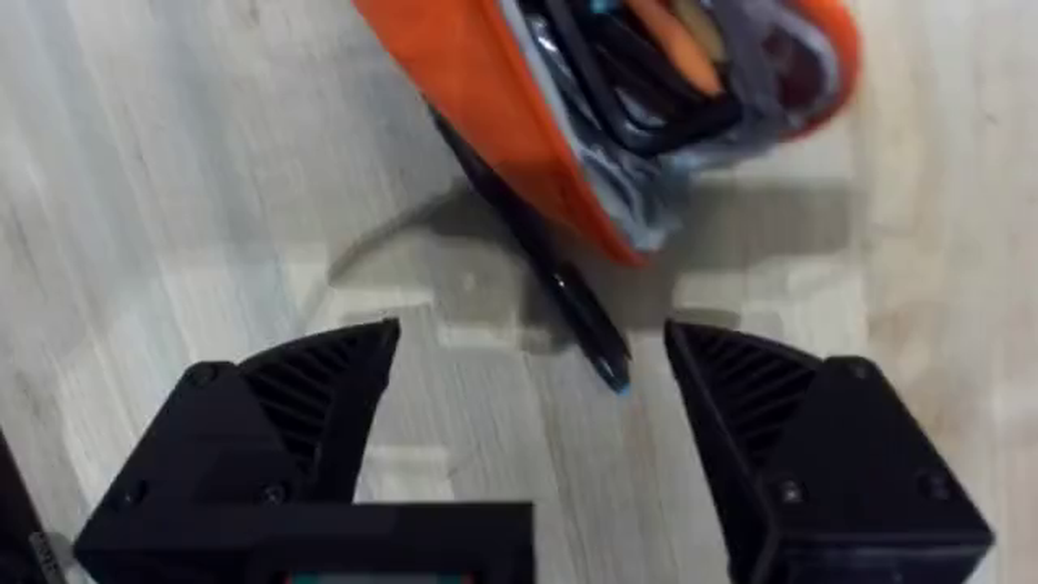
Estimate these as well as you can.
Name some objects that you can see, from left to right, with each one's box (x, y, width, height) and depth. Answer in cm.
- orange pencil case: [354, 0, 506, 266]; 14.9 cm
- orange pencil: [624, 0, 101, 97]; 19.4 cm

